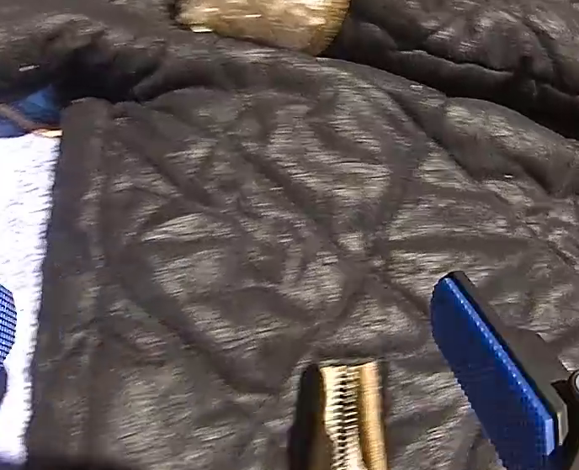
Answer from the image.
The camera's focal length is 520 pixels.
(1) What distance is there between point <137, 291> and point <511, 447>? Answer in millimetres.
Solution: ~106 mm
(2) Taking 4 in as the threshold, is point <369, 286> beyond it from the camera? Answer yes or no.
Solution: Yes.
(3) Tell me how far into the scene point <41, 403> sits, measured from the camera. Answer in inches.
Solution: The depth is 5.2 in.
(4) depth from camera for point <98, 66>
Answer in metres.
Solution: 0.169 m from the camera.
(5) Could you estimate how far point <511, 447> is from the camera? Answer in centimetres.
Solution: 7.9 cm or so.
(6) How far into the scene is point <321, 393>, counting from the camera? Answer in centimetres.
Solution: 14.6 cm or so.
